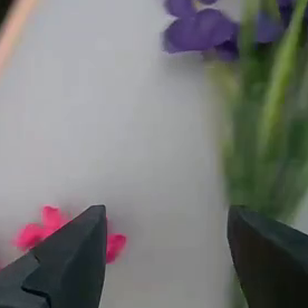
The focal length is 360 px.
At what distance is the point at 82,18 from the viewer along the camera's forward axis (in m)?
0.197

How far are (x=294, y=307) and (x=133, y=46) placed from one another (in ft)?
0.513

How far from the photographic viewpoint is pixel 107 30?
196mm

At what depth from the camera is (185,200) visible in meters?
0.185

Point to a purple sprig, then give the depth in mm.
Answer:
(278, 84), 173 mm

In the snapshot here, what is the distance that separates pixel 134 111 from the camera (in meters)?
0.191

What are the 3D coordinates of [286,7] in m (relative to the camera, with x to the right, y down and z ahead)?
(0.064, -0.071, 0.181)

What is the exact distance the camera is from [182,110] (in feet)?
0.626

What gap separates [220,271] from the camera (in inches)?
7.14

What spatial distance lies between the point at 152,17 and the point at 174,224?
0.364 feet

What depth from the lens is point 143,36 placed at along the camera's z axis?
0.196m

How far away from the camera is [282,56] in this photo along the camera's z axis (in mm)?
175

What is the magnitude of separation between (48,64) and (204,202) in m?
0.111

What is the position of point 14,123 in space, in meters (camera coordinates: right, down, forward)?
(-0.074, -0.016, 0.190)

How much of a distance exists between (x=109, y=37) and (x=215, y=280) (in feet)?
0.455
